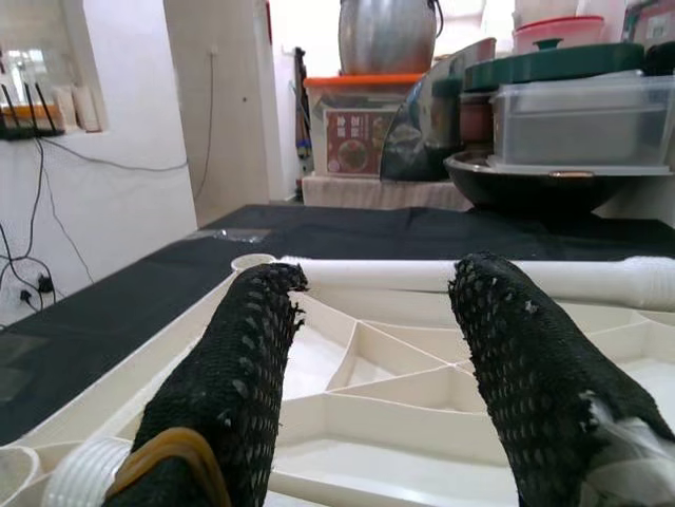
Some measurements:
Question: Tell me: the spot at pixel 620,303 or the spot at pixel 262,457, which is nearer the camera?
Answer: the spot at pixel 262,457

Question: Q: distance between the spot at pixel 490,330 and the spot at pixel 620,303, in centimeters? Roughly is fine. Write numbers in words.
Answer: thirty-nine centimetres

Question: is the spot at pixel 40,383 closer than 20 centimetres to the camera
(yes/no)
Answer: no

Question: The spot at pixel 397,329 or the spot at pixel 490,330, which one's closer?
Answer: the spot at pixel 490,330

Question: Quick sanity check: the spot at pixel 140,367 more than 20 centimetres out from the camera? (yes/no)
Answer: yes

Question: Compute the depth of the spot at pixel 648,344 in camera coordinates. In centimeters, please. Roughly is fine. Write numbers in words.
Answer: thirty-six centimetres

